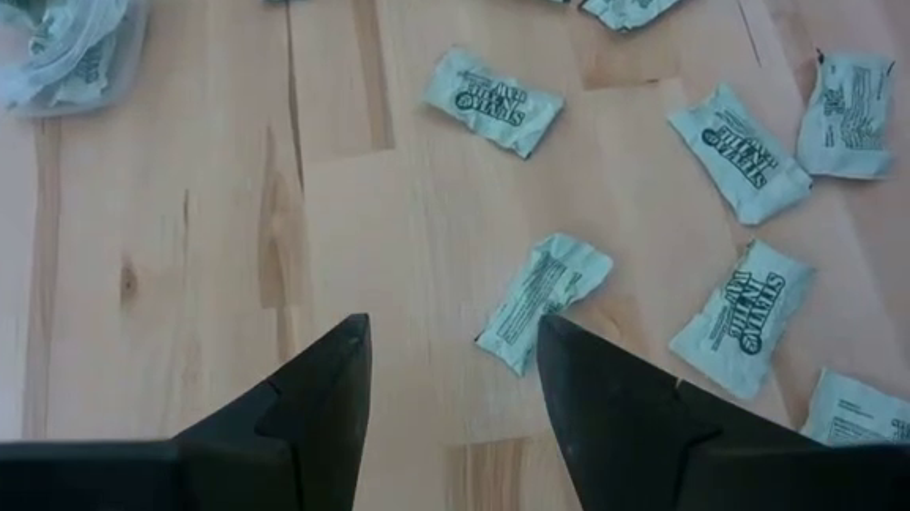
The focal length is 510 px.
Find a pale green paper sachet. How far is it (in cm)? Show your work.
Location: (726, 343)
Edge pixels: (707, 376), (791, 259)
Span in pixels = √((791 − 707)² + (376 − 259)²) = 144 px
Real span ≈ 5.7 cm
Depth = focal length × real span ÷ span in pixels = 510 × 5.7 ÷ 144 = 20.2 cm
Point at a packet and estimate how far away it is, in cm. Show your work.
Location: (508, 111)
Edge pixels: (436, 71), (545, 130)
Span in pixels = √((545 − 436)² + (130 − 71)²) = 124 px
Real span ≈ 5.6 cm
Depth = focal length × real span ÷ span in pixels = 510 × 5.6 ÷ 124 = 23.0 cm
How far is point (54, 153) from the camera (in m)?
0.249
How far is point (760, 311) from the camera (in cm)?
19.3
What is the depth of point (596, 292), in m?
0.205
